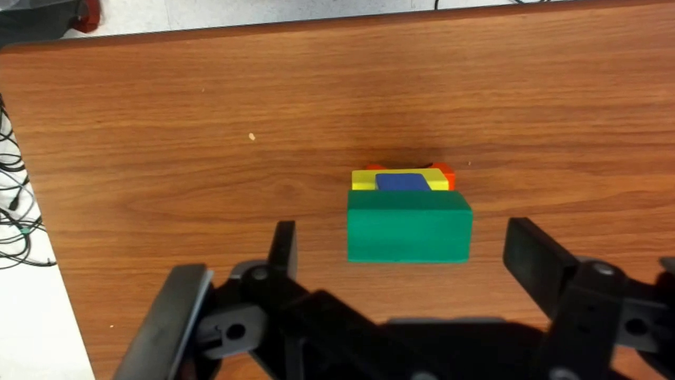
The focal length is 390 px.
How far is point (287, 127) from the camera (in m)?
0.30
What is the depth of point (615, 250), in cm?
32.7
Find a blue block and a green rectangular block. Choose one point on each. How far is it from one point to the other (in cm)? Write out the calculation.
Blue block: pixel (402, 182), depth ≈ 23.1 cm
Green rectangular block: pixel (409, 228), depth ≈ 18.9 cm
Gap in the image plane ≈ 2.4 cm
Depth gap = 23.1 - 18.9 = 4.2 cm
Distance = √(gap in the image plane² + depth gap²) = √(2.4² + 4.2²) = 4.8 cm
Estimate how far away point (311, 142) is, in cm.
30.7
